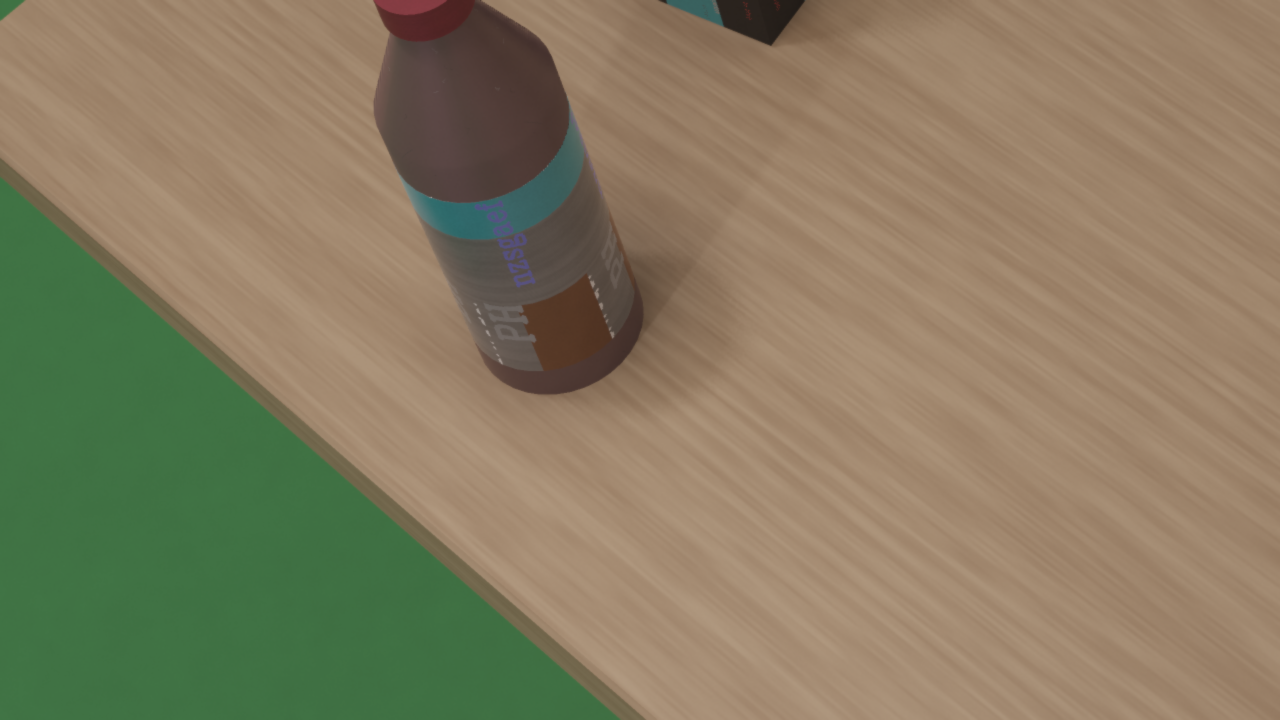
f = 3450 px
Camera distance of the bottle at pixel (x=506, y=193)? Answer in a sentence.
The bottle at pixel (x=506, y=193) is at a depth of 108cm.
Straight-line distance, point (x=621, y=258) to point (x=693, y=13)? Answer in a sentence.
The actual distance between point (x=621, y=258) and point (x=693, y=13) is close to 14cm.
What's the range from the camera to point (x=568, y=118)? Answer in a sentence.
The camera sees point (x=568, y=118) at a depth of 110cm.
Work out how far point (x=693, y=13) is from the camera's viewpoint. Answer in a sentence.
Along the camera's viewing axis, point (x=693, y=13) is 126cm out.
Find the depth of point (x=621, y=258). Answer in a sentence.
The distance between the camera and point (x=621, y=258) comes out to 116cm.
Give the depth of point (x=1057, y=263) relative to the camera. Answer in a sentence.
The scene depth at point (x=1057, y=263) is 116cm.
